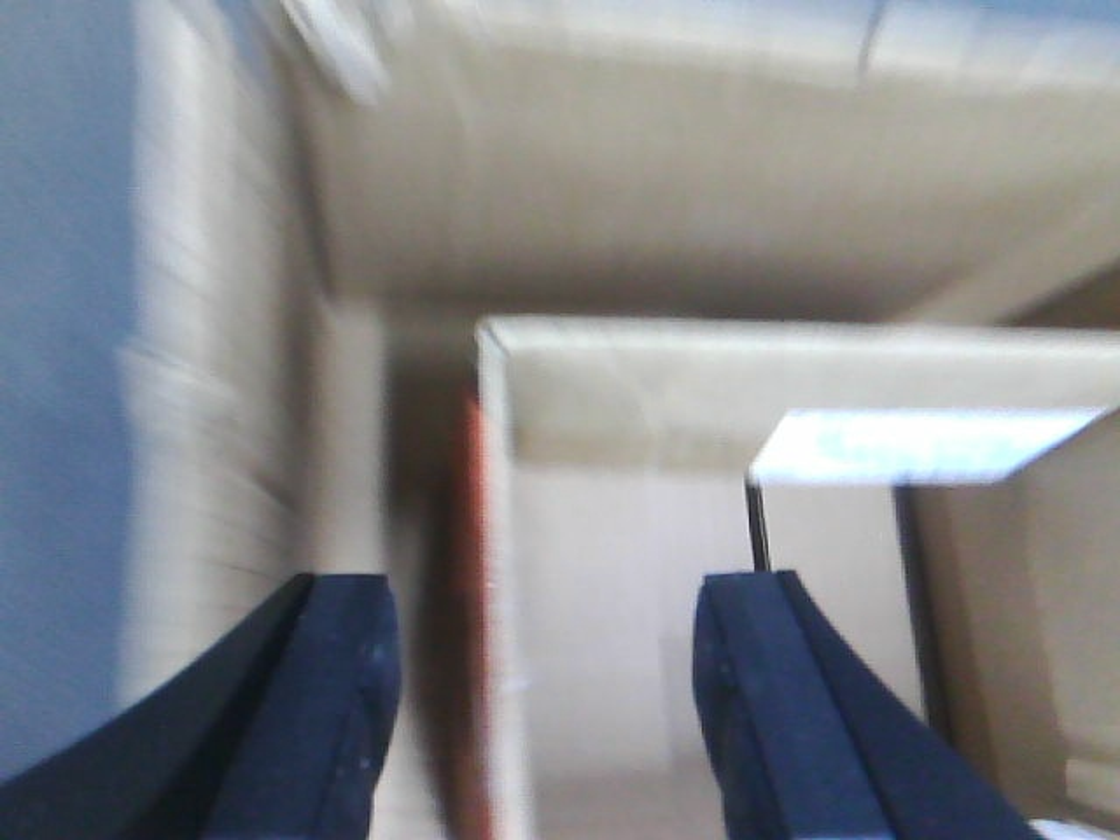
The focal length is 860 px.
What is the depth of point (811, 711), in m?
0.079
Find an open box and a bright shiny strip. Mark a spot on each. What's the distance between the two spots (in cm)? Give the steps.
Open box: at (499, 525), depth ~ 17.9 cm
Bright shiny strip: at (912, 447), depth ~ 28.7 cm
Offset across the image ~ 13.2 cm
Depth offset = 28.7 - 17.9 = 10.8 cm
Straight-line distance = sqrt(offset across the image**2 + depth offset**2) = sqrt(13.2**2 + 10.8**2) = 17.1 cm
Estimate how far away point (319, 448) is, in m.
0.302
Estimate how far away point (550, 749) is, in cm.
30.0
